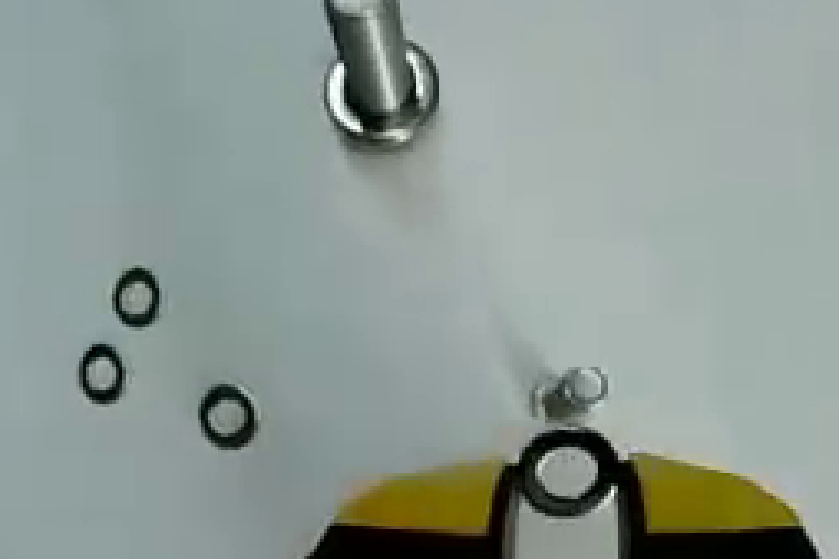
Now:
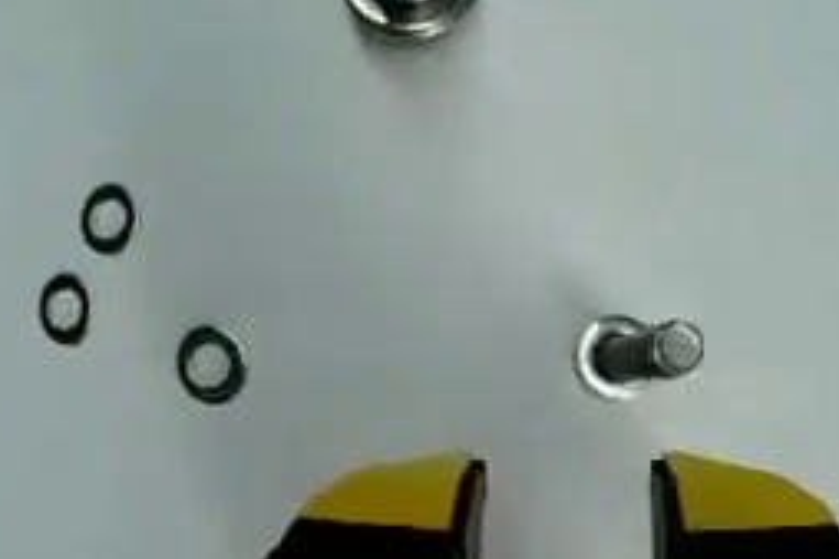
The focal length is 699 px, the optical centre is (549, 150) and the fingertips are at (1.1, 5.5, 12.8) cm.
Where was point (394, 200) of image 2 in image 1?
[376, 278]
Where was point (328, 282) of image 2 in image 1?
[324, 346]
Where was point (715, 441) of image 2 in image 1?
[678, 447]
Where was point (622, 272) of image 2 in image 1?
[572, 329]
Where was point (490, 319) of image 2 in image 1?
[457, 375]
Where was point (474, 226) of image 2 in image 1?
[442, 298]
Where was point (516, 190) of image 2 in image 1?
[477, 267]
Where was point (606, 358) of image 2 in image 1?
[551, 401]
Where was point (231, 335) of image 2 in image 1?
[246, 392]
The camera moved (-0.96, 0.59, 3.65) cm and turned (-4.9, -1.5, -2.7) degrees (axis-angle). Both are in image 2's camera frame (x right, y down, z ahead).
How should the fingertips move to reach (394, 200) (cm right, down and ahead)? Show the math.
Same point in image 1: (376, 278)
Lens distortion: small
Without the rotation = (376, 278) rotated by (4.9, 1.5, 2.7) degrees = (393, 209)
Disparity in y = 209 − 200 = 9 px, too small to triangulate
Estimated depth ≈ 16.9 cm
Right of the camera = (x − centre x) × depth / focal length = (394 − 549) × 16.9 / 699 = -3.7 cm
Down from the camera = (y − centre y) × depth / focal length = (200 − 150) × 16.9 / 699 = 1.2 cm
From the fingertips = (right, down, depth) − fingertips = (-3.7, 1.2, 16.9) − (1.1, 5.5, 12.8) = (-4.8, -4.3, 4.1) cm
Between the fingers? no
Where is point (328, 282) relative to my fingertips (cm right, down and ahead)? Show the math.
Same point in image 1: (324, 346)
Lens distortion: too large to triangulate
Estimated depth ≈ 16.1 cm
Right of the camera ≈ -5.4 cm
Down from the camera ≈ 3.2 cm
From the fingertips = (right, down, depth) − fingertips = (-5.4, 3.2, 16.1) − (1.1, 5.5, 12.8) = (-6.5, -2.3, 3.3) cm
Between the fingers? no
